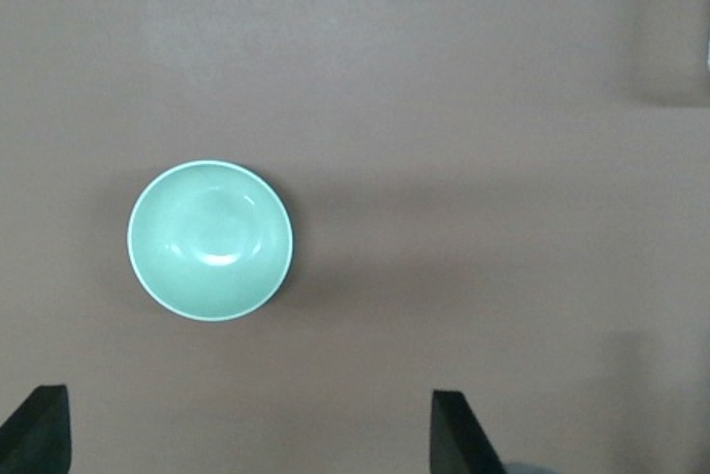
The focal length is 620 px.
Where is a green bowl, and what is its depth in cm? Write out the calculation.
Pixel: (212, 239)
Endpoints: (127, 240), (293, 240)
Apparent span = 293 - 127 = 166 px
Actual span ~ 13.6 cm
Depth = focal length * actual span / apparent span = 620 * 13.6 / 166 = 50.8 cm
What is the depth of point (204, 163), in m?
0.50
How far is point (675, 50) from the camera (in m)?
0.52
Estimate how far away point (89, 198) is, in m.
0.55
